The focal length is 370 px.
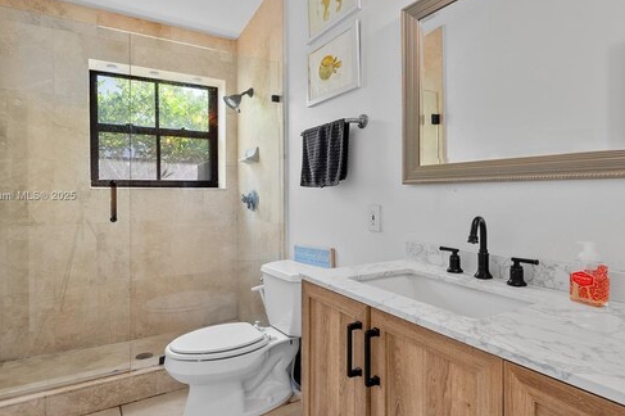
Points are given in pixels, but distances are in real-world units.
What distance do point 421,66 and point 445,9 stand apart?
0.67 feet

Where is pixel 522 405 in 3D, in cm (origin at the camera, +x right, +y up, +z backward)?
(36, -33, -63)

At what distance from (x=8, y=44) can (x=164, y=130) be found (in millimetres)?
983

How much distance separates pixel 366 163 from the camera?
173 cm

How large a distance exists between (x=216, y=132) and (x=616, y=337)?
2.72m

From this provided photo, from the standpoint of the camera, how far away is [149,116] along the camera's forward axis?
266cm

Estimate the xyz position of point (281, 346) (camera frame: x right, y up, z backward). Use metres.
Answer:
(-0.17, -0.76, -2.09)

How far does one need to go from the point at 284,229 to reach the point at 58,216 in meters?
1.48

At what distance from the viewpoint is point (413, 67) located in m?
1.44

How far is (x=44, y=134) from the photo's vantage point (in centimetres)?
245

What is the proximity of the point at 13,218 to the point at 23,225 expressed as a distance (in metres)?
0.07

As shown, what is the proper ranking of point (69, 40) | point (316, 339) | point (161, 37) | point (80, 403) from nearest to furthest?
1. point (316, 339)
2. point (80, 403)
3. point (69, 40)
4. point (161, 37)

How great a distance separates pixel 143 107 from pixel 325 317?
2.17m

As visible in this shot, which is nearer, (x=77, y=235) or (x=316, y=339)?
(x=316, y=339)

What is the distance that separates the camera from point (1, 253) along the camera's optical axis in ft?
7.65

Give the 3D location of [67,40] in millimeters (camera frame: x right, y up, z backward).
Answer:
(-1596, 1096, -2447)

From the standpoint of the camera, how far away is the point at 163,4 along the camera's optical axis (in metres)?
2.69

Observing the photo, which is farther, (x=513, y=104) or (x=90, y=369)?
(x=90, y=369)

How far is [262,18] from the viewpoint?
8.94ft

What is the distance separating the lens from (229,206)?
2.97 metres

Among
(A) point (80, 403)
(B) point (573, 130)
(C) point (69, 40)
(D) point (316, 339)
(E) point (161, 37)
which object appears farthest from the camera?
(E) point (161, 37)

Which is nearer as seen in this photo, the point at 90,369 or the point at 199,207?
the point at 90,369

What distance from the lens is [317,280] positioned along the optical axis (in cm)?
121
